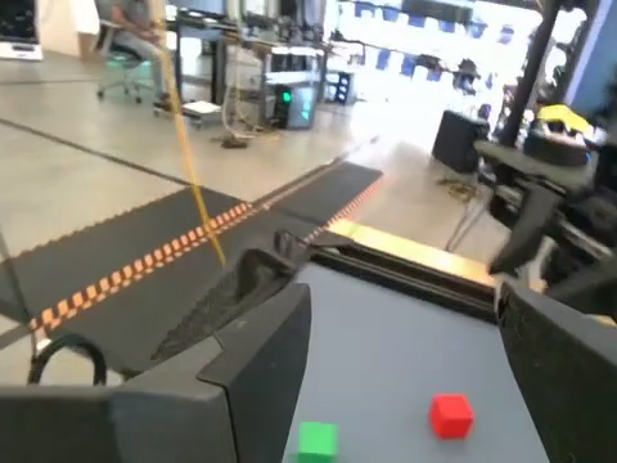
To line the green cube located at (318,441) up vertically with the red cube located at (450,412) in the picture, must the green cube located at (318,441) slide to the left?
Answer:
no
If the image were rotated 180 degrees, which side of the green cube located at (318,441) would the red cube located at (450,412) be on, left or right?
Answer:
left
